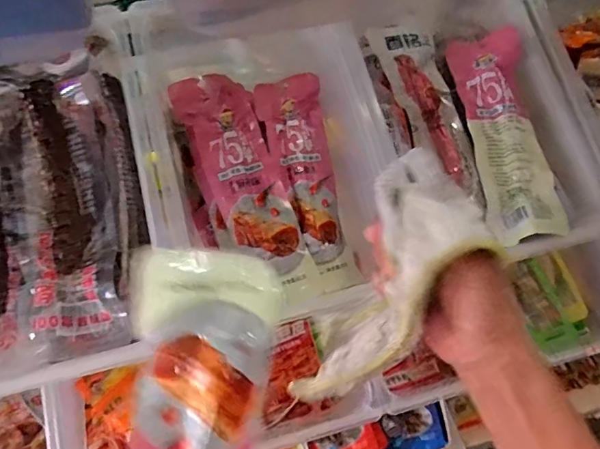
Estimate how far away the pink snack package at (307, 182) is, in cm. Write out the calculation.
Edge pixels: (282, 78), (330, 291)
Real span ≈ 23.2 cm
Apparent span = √((330 − 282)² + (291 − 78)²) = 218 px
Focal length ≈ 490 px
Distance from the camera = focal length × real span ÷ apparent span = 490 × 23.2 ÷ 218 = 52.1 cm
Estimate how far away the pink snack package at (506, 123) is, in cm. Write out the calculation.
Edge pixels: (481, 38), (533, 235)
Real span ≈ 21.0 cm
Apparent span = √((533 − 481)² + (235 − 38)²) = 204 px
Distance from the camera = focal length × real span ÷ apparent span = 490 × 21.0 ÷ 204 = 50.4 cm
